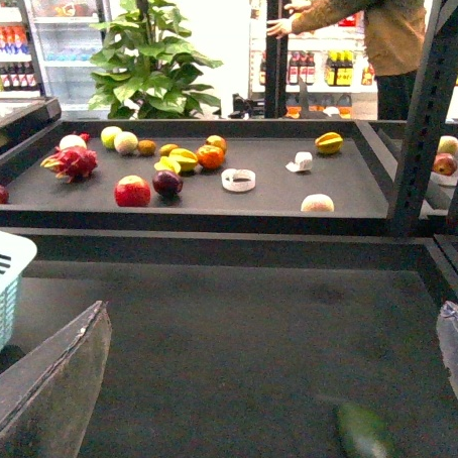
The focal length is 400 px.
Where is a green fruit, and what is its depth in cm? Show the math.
Pixel: (364, 435)
Opposite edges: (337, 430), (387, 430)
Span in pixels = 387 - 337 = 50 px
Physical span ~ 6.1 cm
Depth = focal length * physical span / span in pixels = 400 * 6.1 / 50 = 48.8 cm
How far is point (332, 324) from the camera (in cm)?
68.7
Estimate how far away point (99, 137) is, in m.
1.545
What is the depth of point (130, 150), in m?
1.383
